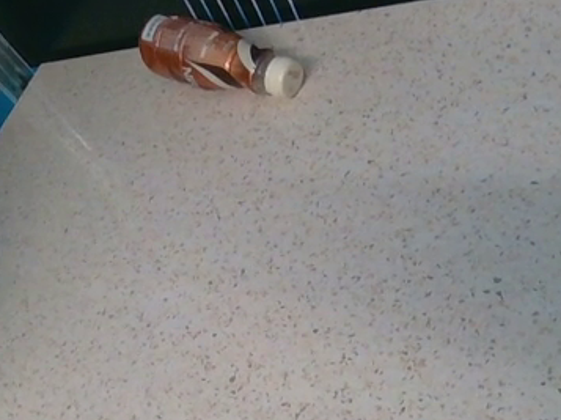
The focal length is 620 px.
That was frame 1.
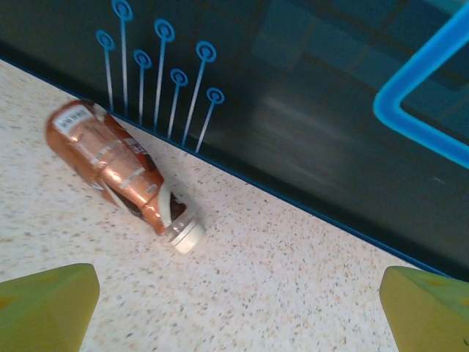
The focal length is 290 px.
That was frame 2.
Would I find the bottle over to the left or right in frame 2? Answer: left
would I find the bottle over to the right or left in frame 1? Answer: left
